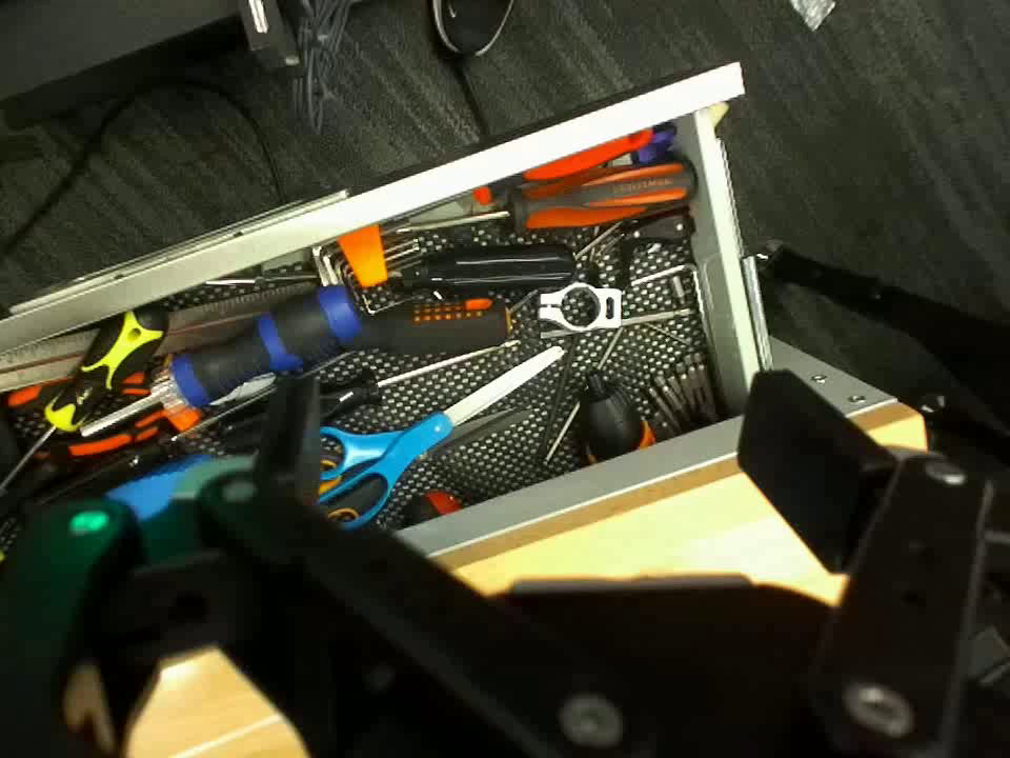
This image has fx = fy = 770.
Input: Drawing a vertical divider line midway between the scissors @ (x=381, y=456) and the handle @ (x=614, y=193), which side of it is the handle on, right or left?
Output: right
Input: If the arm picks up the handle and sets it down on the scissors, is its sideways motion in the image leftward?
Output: yes
